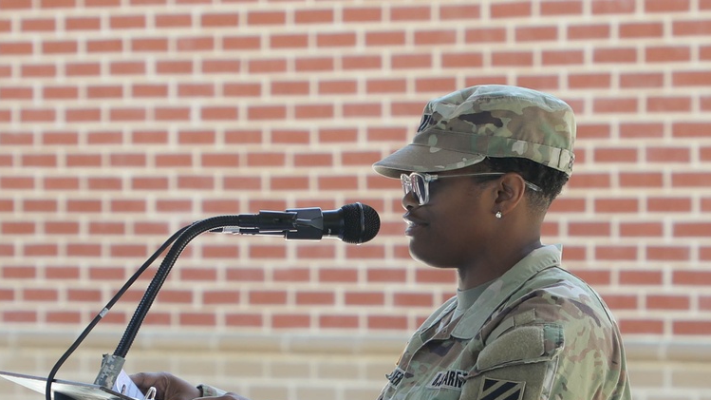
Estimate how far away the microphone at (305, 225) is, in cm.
538.5
